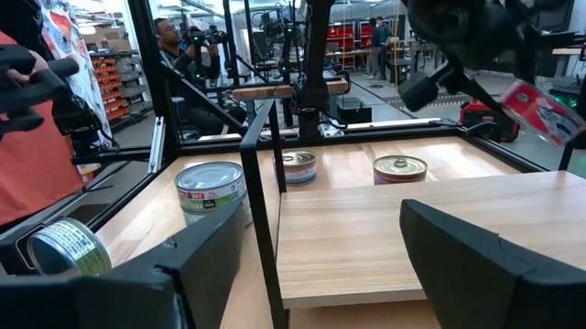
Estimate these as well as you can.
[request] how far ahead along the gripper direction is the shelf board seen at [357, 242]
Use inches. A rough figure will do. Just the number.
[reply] 6
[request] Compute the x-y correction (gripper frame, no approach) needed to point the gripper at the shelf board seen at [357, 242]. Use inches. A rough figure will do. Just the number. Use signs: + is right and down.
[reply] (2, 5)
